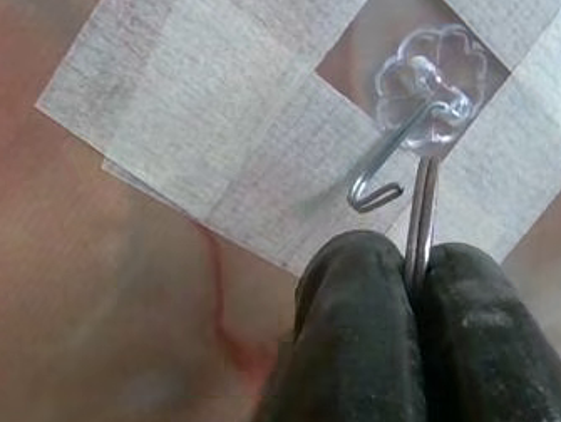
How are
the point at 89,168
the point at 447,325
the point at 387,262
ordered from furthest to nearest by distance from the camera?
the point at 89,168
the point at 387,262
the point at 447,325

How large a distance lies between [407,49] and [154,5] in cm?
4.6

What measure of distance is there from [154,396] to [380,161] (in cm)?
6.8

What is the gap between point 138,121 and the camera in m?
0.115

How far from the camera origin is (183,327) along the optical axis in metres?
0.136

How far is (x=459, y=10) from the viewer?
0.411 ft

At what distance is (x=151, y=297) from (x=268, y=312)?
0.083 ft

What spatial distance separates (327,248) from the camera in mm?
101

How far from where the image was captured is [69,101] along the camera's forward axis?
0.110 meters

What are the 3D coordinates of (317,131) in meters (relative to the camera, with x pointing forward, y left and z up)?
(0.127, -0.007, 0.015)

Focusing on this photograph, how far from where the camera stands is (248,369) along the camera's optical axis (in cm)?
14.7

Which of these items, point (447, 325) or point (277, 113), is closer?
point (447, 325)

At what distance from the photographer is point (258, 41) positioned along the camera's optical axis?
11.6cm

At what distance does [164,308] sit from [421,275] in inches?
2.33

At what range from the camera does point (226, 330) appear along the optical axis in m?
0.141

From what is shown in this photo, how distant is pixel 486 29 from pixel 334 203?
0.146 feet

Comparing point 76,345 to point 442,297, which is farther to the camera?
point 76,345

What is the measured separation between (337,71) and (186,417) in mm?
81

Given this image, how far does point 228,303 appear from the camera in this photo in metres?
0.138

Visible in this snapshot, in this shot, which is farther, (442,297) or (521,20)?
(521,20)

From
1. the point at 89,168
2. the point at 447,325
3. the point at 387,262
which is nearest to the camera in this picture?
the point at 447,325

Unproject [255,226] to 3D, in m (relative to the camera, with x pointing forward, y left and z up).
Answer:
(0.132, 0.005, -0.003)

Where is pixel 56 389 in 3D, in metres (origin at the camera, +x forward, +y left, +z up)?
(0.133, 0.044, -0.035)
